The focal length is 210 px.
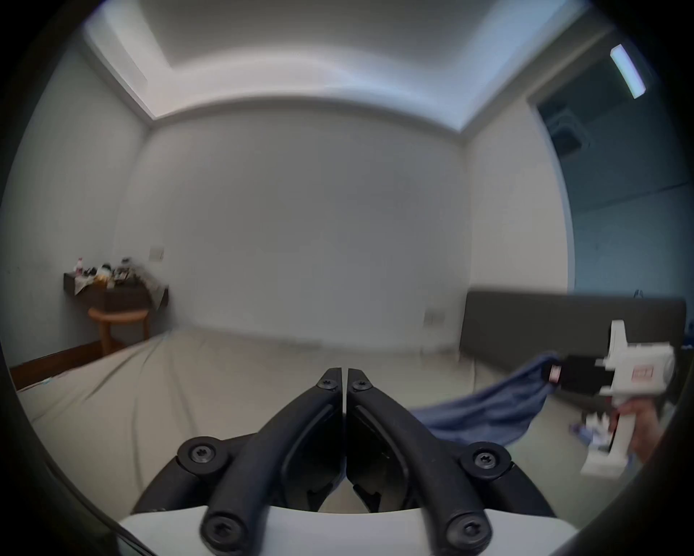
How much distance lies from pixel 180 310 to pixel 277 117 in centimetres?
167.2

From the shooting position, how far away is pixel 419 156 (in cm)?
142.3

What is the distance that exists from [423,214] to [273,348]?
1365mm

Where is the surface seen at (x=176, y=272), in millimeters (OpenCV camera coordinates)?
(-1252, -50, 1173)

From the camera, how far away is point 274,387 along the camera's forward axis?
26.50 inches

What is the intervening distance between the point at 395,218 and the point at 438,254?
419 millimetres

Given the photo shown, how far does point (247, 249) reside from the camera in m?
1.251

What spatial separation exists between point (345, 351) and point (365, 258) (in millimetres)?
612

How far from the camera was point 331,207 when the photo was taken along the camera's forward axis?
1.327 meters

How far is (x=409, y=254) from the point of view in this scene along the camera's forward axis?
4.591 ft

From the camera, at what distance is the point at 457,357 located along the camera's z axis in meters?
1.193

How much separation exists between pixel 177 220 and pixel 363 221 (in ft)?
4.605

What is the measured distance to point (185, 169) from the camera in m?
1.168

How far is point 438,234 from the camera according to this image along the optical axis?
1433 millimetres

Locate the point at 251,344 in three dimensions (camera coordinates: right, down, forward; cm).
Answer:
(-56.1, 38.1, 109.0)

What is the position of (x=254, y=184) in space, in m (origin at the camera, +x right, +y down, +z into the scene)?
(-0.653, -0.667, 1.254)

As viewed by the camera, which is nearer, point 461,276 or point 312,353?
point 312,353

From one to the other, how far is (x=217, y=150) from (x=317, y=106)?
2.915 feet

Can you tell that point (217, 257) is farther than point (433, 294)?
No

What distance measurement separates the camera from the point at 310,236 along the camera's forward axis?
1.308 metres
